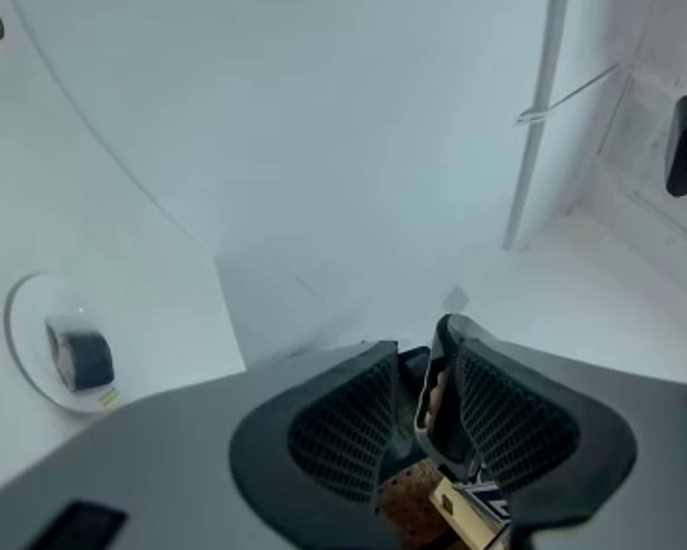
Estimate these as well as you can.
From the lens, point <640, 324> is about 154.4cm away.
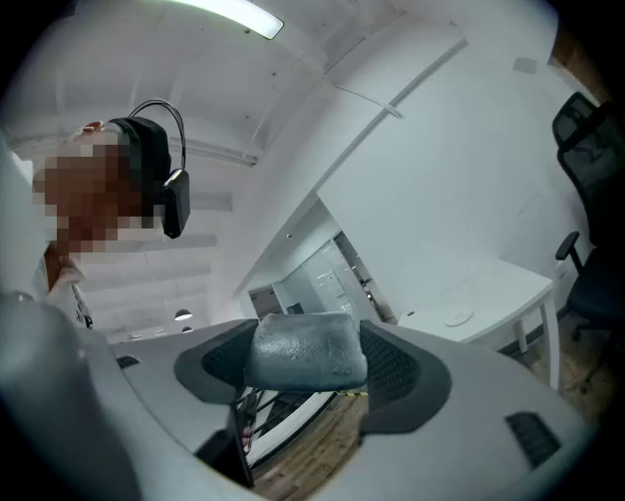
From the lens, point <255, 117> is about 149.6cm away.
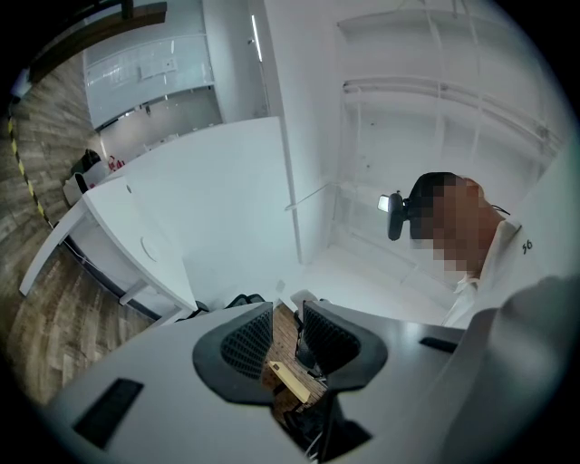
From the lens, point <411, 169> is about 141.8cm away.
